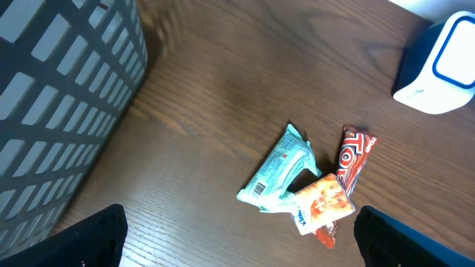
fingers to the packet at (291, 158) how far
Answer in mm. Roughly is fine. Leave out the unit.
230

